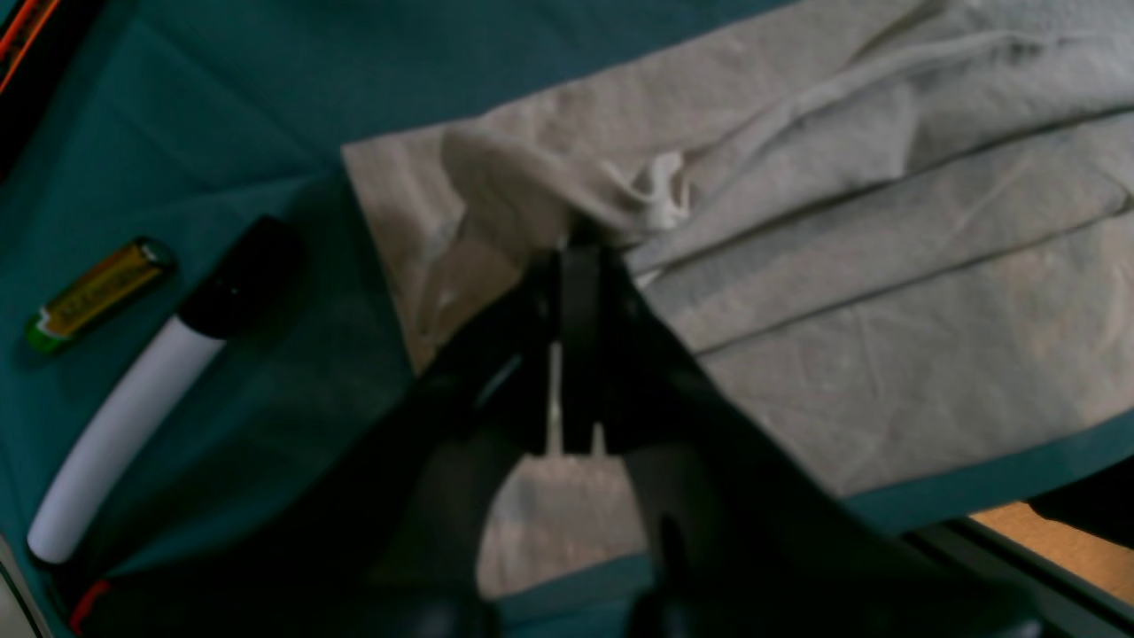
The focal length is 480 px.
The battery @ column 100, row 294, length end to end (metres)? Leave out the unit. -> 0.051
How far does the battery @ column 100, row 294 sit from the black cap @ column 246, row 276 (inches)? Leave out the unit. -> 1.7
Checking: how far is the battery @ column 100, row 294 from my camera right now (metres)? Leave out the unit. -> 0.146
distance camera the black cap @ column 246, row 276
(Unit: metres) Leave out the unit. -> 0.152
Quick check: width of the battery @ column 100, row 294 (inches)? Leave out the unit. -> 0.5
